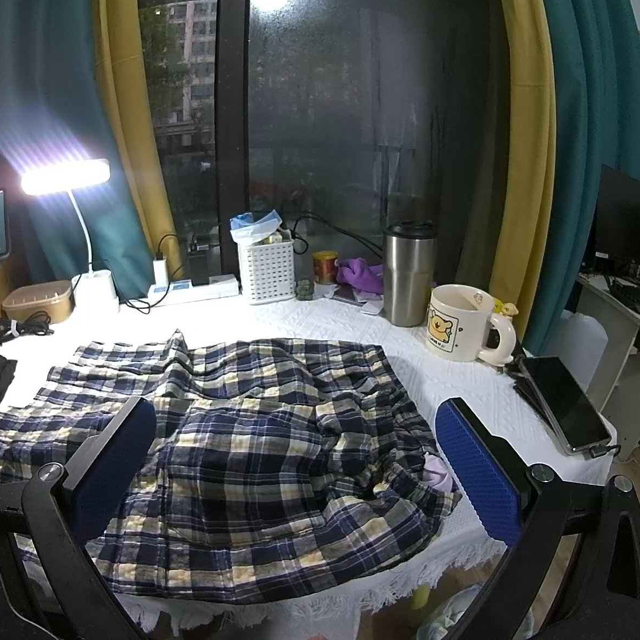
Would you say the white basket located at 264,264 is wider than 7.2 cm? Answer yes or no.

yes

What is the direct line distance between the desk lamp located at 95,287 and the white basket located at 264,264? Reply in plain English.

The distance from the desk lamp located at 95,287 to the white basket located at 264,264 is 35.7 cm.

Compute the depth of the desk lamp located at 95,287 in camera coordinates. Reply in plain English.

Measured from the camera, the desk lamp located at 95,287 is 60.3 cm away.

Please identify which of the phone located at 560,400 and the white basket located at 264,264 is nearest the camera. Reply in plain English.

Of the phone located at 560,400 and the white basket located at 264,264, the shallower in depth is the phone.

